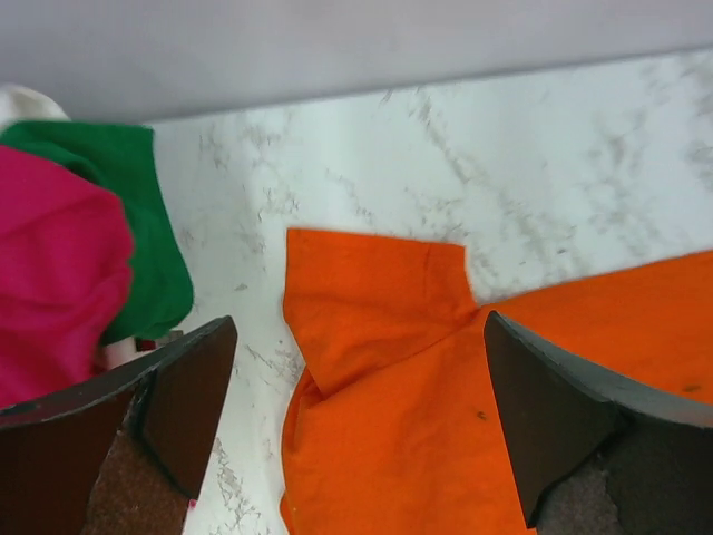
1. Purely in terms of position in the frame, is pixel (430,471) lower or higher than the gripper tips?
Pixel (430,471) is lower in the frame.
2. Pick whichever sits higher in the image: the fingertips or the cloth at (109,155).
In the image, the cloth at (109,155) appears higher than the fingertips.
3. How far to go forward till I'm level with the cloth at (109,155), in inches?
6 inches or so.
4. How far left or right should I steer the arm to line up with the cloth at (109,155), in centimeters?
Estimate: 16 centimeters left.
